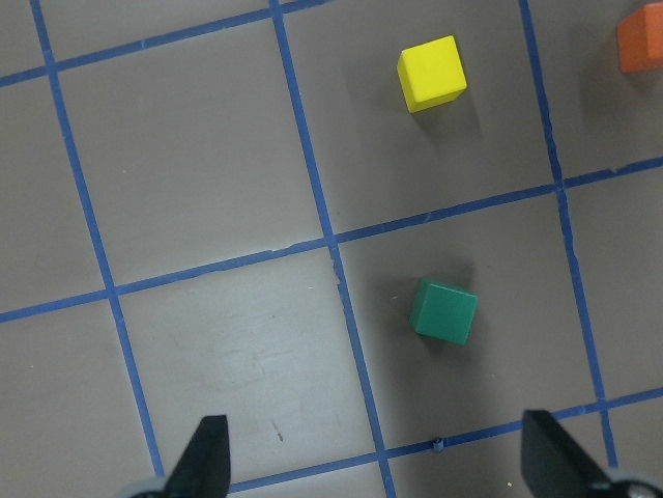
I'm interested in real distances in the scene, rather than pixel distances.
Can you estimate how far point column 345, row 471 is from point column 175, row 61?
Answer:
47.0 centimeters
Can you estimate how far point column 29, row 138 is from point column 453, row 288?
Answer:
46.2 centimeters
Can you estimate how far point column 398, row 274 is from point column 116, row 172?
Answer:
31.4 centimeters
